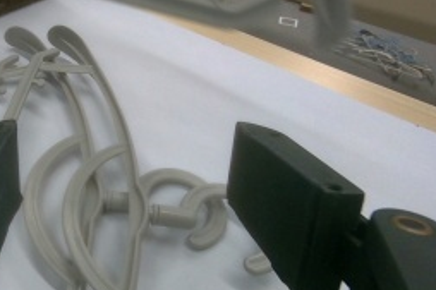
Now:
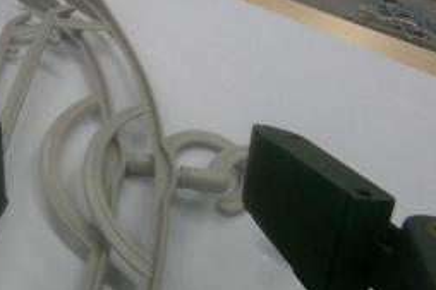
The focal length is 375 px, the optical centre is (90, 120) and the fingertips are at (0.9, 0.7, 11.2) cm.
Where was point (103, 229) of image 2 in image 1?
[80, 265]
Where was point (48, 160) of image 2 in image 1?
[31, 198]
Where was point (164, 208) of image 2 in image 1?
[136, 243]
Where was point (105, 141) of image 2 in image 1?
[85, 179]
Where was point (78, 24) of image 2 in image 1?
[62, 67]
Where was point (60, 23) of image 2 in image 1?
[46, 66]
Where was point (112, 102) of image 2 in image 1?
[92, 142]
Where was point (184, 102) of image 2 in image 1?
[159, 141]
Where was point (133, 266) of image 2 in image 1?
out of view
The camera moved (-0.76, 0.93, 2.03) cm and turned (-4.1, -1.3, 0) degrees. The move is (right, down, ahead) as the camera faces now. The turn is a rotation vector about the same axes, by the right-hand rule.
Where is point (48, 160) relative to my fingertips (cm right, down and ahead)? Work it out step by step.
Match in image 1: (31, 198)
Lens distortion: small, but there's too little parallax to triangulate reliably
Depth ≈ 22.7 cm
Right of the camera = (x − centre x) × depth ÷ focal length = (48 − 90) × 22.7 ÷ 375 = -2.5 cm
Down from the camera = (y − centre y) × depth ÷ focal length = (160 − 120) × 22.7 ÷ 375 = 2.4 cm
Offset = (right, down, depth) − fingertips = (-2.5, 2.4, 22.7) − (0.9, 0.7, 11.2) = (-3.4, 1.7, 11.5) cm
Between the fingers? no
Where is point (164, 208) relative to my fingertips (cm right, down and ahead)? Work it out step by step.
Match in image 1: (136, 243)
Lens distortion: small
Without the rotation = (136, 243) rotated by (4.1, 1.3, 0) degrees = (144, 214)
Parallax in x = 144 − 164 = -20 px
Pixels from centre = 144 − 90 = 54 px
Depth = (focal length × move right − pixels from centre × move ahead) ÷ parallax = (375 × (-0.76) − 54 × 2.03) ÷ (-20) = (-285 − 109.62) ÷ (-20) = -394.62 ÷ (-20) = 19.7 cm
Right of the camera = (x − centre x) × depth ÷ focal length = (164 − 90) × 19.7 ÷ 375 = 3.9 cm
Down from the camera = (y − centre y) × depth ÷ focal length = (208 − 120) × 19.7 ÷ 375 = 4.6 cm
Offset = (right, down, depth) − fingertips = (3.9, 4.6, 19.7) − (0.9, 0.7, 11.2) = (3.0, 3.9, 8.5) cm
Between the fingers? no
